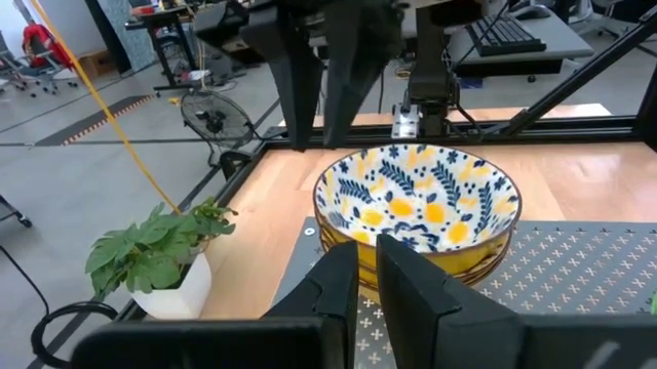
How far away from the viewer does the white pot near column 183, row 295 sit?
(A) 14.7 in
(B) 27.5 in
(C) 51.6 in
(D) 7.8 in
(A)
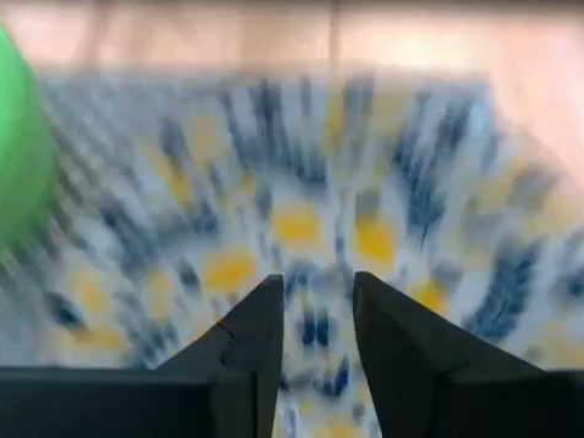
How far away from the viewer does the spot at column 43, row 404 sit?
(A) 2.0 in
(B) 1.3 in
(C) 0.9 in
(B)
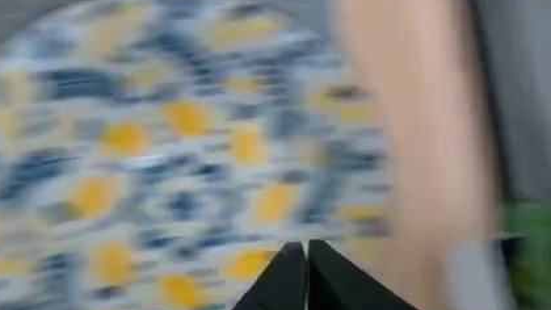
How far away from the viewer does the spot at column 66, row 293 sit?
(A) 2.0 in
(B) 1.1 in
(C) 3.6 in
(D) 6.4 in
(D)
